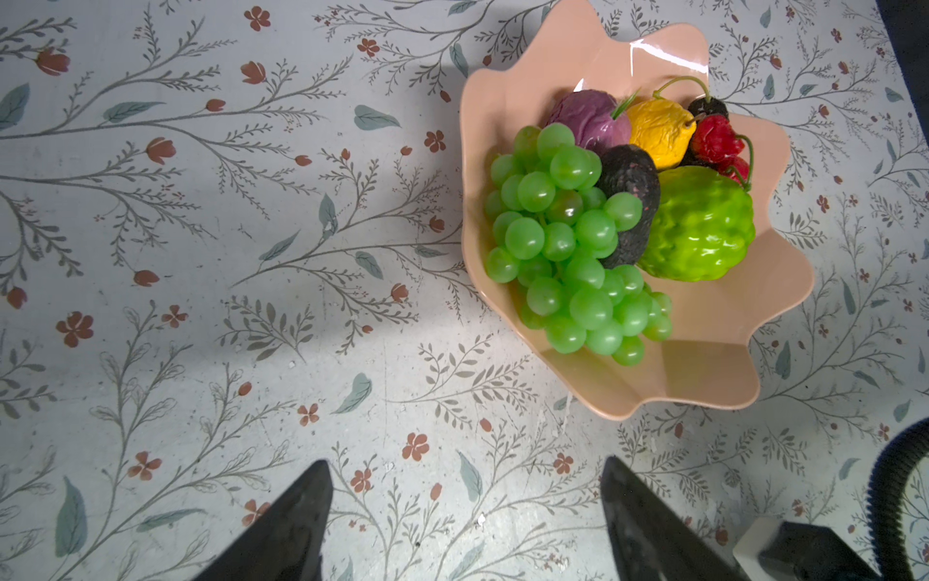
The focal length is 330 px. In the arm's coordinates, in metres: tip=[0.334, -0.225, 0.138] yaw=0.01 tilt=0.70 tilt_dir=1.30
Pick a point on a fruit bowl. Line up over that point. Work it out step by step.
Fruit bowl: pixel (698, 368)
Spot straight below the gripper: (417, 414)
Gap right in the picture ≈ 0.173 m
Gap up in the picture ≈ 0.026 m
Picture right, in the arm's axes = (cos(yaw), sin(yaw)) = (cos(0.01), sin(0.01)) = (1.000, 0.010)
Picture up, in the arm's axes = (-sin(yaw), cos(yaw)) = (-0.010, 1.000)
Move = gap right × picture right + gap up × picture up = 0.173 × (1.000, 0.010) + 0.026 × (-0.010, 1.000) = (0.173, 0.028) m
Goal = tip + move = (0.334, -0.225) + (0.173, 0.028) = (0.507, -0.197) m
Length of the move = √(0.173² + 0.028²) = 0.175 m
Lined up to begin with (within 0.02 m)? 0.175 ≥ 0.02, so no
